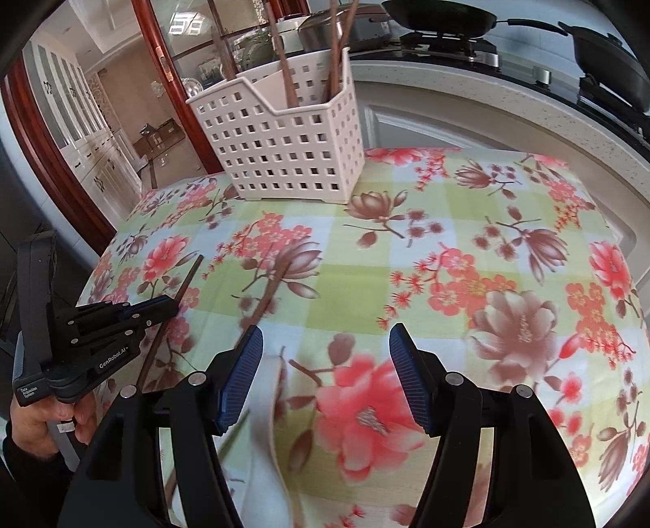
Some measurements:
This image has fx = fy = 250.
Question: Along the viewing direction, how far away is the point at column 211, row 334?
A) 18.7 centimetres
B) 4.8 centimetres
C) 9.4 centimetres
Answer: A)

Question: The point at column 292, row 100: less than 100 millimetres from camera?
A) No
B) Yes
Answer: A)

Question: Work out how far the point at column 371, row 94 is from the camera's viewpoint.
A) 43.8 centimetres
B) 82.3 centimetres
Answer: A)

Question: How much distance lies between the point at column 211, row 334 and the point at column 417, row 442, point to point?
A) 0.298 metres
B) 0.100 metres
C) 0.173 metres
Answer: C)

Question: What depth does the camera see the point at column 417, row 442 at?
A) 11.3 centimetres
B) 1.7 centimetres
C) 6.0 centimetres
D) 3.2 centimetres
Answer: A)

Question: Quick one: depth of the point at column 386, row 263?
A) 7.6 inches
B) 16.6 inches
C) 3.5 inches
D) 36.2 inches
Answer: A)

